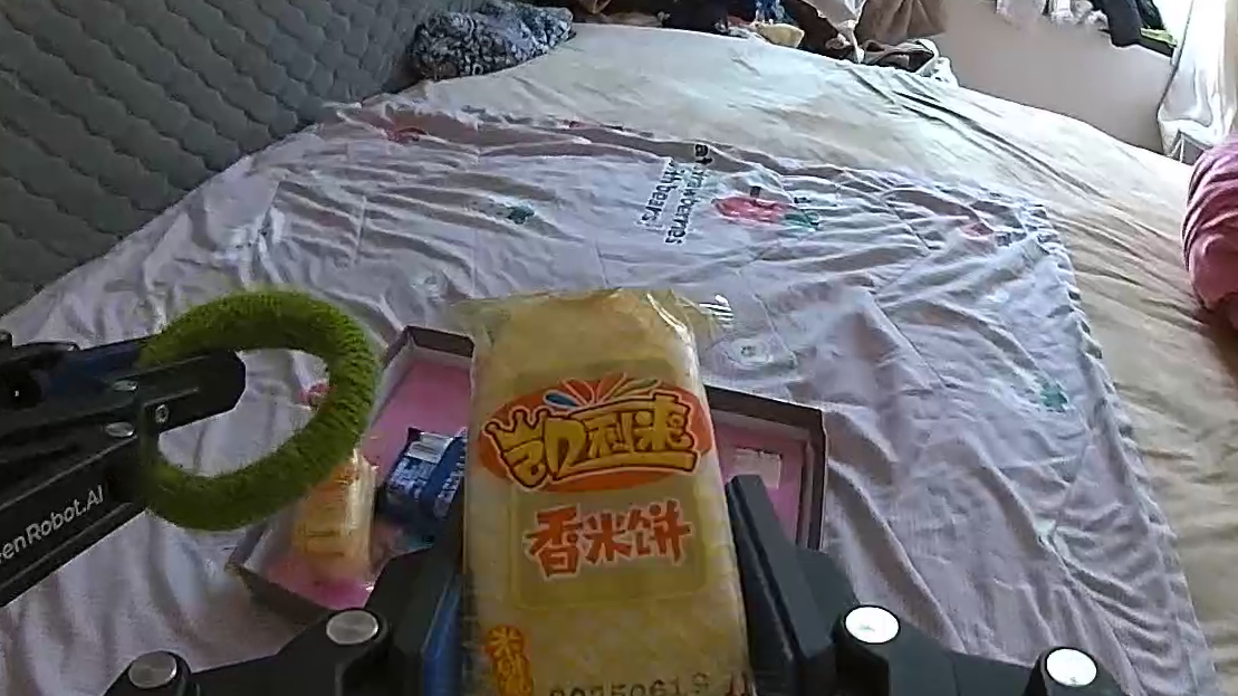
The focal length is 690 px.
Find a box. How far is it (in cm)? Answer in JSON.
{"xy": [425, 392], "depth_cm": 47.7}
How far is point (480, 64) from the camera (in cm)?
118.7
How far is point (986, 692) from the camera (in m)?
0.063
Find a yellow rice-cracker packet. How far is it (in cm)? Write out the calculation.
Pixel: (598, 539)
Opposite edges: (464, 529), (728, 526)
Apparent size = √((728 - 464)² + (529 - 526)²) = 264 px
Actual size ≈ 3.8 cm
Distance = focal length × actual size / apparent size = 690 × 3.8 / 264 = 9.9 cm
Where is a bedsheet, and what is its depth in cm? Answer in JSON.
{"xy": [989, 503], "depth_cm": 40.3}
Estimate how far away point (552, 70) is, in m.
1.206
